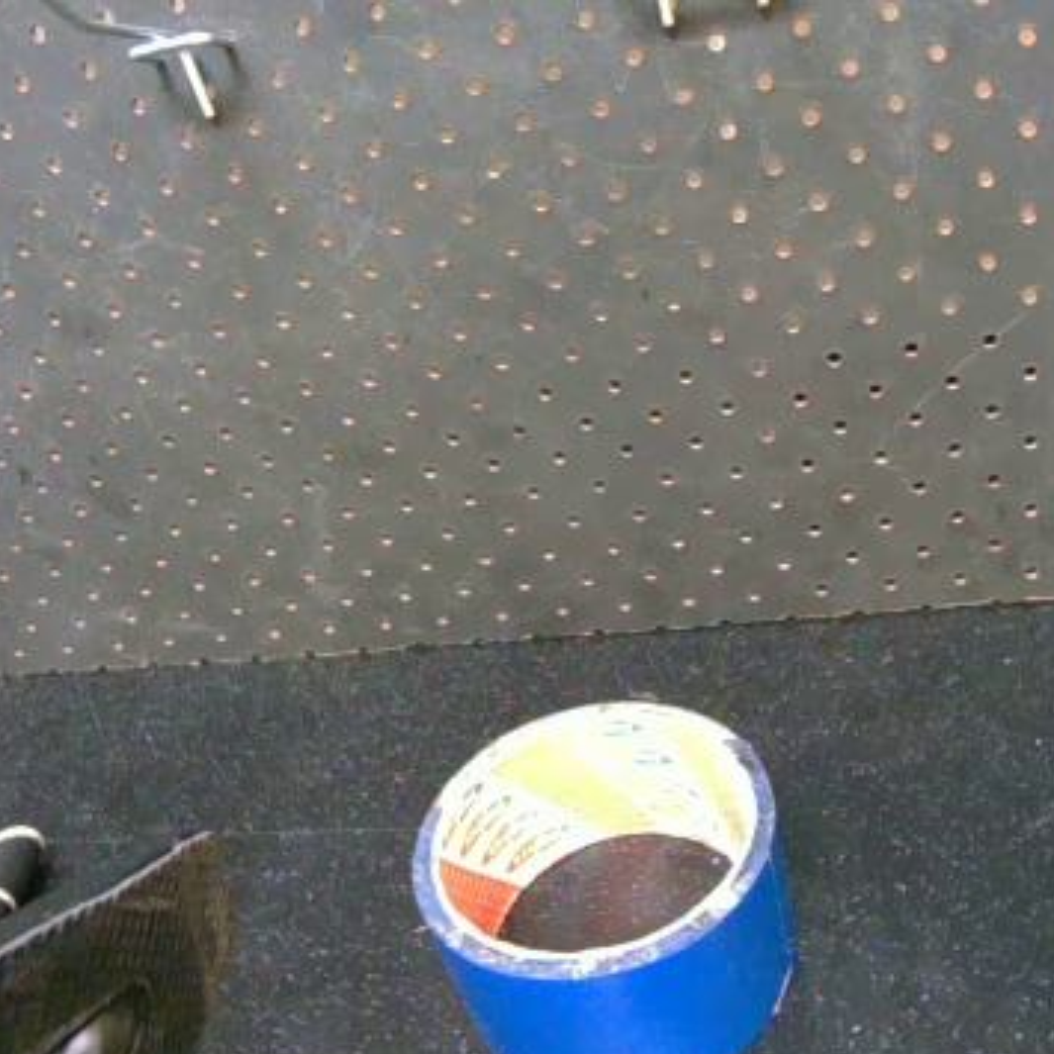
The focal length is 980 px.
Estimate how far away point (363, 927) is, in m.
0.291
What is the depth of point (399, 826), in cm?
32.4
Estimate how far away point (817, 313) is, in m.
0.324
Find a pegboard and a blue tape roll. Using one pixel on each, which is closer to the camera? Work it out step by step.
Pegboard: at (803, 310), depth ≈ 32.4 cm
Blue tape roll: at (663, 999), depth ≈ 21.6 cm
Compare the depths: 21.6 < 32.4
Answer: blue tape roll
